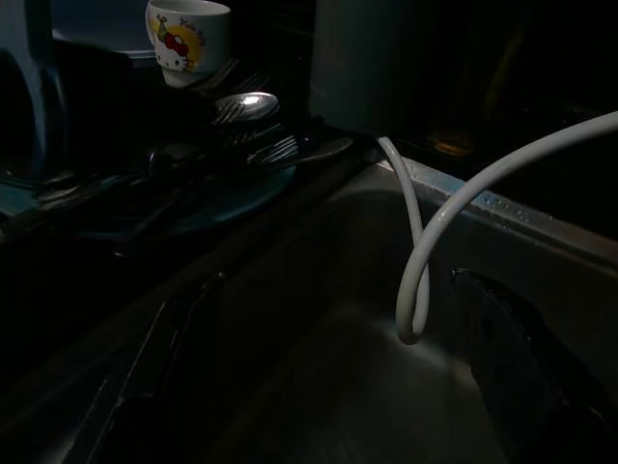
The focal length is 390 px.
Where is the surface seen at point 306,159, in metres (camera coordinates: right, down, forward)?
(-0.002, -0.049, 0.294)

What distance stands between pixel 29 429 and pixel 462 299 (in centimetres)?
19.2

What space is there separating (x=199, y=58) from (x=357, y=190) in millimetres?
222

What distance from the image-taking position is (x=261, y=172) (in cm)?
28.2

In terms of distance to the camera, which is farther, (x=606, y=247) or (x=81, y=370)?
(x=606, y=247)

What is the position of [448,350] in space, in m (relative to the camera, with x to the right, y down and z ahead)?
(0.159, 0.142, 0.444)

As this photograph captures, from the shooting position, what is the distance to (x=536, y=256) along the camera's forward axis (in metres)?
0.344

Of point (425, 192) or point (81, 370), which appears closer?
point (81, 370)

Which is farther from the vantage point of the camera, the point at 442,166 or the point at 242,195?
the point at 442,166

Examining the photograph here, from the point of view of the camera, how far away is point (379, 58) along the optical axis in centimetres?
34.8

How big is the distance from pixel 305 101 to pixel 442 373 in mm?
344

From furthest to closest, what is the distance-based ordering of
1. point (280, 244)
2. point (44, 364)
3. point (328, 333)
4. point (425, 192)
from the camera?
point (328, 333), point (425, 192), point (280, 244), point (44, 364)

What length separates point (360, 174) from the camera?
0.389 metres

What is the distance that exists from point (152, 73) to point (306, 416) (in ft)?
1.386

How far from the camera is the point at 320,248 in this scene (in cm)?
36.2

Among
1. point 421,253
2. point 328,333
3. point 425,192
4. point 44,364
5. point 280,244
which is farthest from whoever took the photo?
point 328,333

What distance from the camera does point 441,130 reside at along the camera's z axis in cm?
39.3

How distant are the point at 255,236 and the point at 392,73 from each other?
20.1cm

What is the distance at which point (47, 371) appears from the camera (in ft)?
0.603

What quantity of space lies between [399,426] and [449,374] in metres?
0.086

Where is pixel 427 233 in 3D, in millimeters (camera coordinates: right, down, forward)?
(71, 5, 236)

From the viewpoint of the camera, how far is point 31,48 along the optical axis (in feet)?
0.475

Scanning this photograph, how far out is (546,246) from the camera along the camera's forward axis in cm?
33.8
